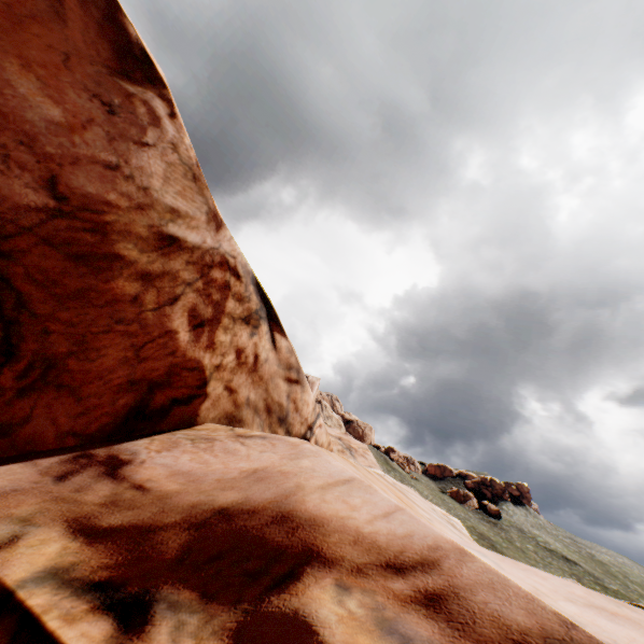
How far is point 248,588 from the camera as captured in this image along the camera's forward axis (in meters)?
2.48

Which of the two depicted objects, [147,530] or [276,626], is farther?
[147,530]

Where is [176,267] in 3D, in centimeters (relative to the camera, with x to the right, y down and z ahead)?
(-271, -102, 645)

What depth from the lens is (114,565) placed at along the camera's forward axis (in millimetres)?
2777

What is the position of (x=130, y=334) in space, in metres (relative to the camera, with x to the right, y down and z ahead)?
(-3.27, 0.21, 5.96)

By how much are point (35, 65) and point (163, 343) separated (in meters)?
5.09

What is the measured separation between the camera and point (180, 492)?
13.4ft

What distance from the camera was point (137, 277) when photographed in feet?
19.5

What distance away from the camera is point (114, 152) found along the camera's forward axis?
6.04 metres

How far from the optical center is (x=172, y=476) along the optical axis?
15.0 feet

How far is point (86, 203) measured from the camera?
18.0ft

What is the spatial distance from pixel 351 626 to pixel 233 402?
17.4 feet

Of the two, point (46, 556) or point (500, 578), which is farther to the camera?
point (46, 556)

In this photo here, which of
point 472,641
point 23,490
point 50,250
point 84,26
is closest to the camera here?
point 472,641

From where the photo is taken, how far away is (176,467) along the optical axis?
4814 mm

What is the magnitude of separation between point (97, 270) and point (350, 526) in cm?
520

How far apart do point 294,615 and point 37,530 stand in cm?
265

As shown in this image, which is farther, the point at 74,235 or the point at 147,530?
the point at 74,235

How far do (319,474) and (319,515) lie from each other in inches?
38.6

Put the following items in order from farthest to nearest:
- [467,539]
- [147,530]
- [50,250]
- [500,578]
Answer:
[467,539], [50,250], [147,530], [500,578]

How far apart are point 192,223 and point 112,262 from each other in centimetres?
169

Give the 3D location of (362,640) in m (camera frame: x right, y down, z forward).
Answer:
(0.24, 1.89, 2.05)

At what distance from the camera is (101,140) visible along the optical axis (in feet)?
19.5
